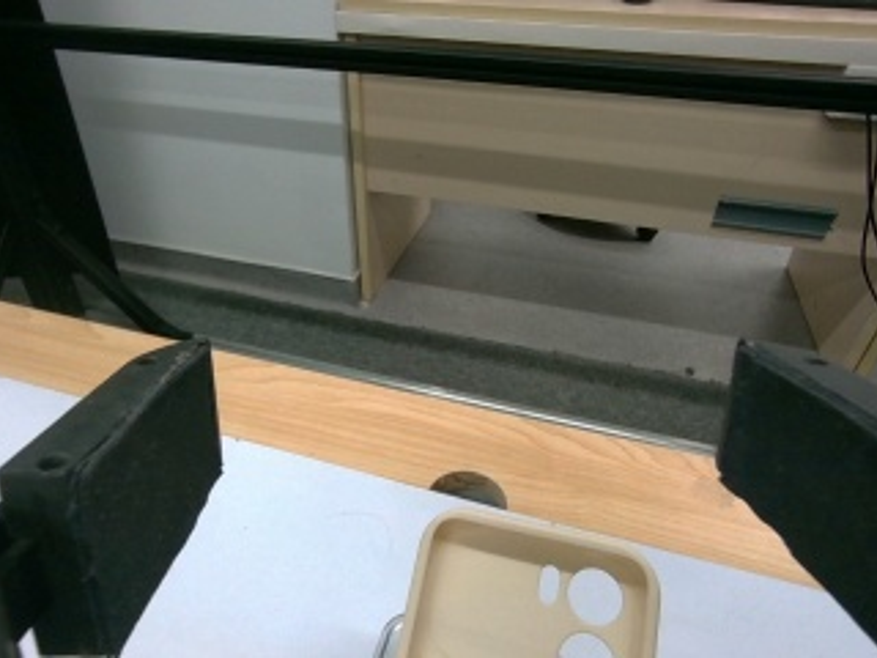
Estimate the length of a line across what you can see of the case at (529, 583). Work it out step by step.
Physical size ~ 8.2 cm
Edges: (412, 583), (659, 583)
Size in the image = 659 - 412 = 247 px
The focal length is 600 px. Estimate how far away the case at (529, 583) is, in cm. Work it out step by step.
Depth = focal length * physical size / size in the image = 600 * 8.2 / 247 = 19.9 cm
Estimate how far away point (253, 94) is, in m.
1.364
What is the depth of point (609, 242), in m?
1.919
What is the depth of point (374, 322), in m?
1.588
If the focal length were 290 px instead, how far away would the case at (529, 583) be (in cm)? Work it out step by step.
Depth = focal length * physical size / size in the image = 290 * 8.2 / 247 = 9.6 cm
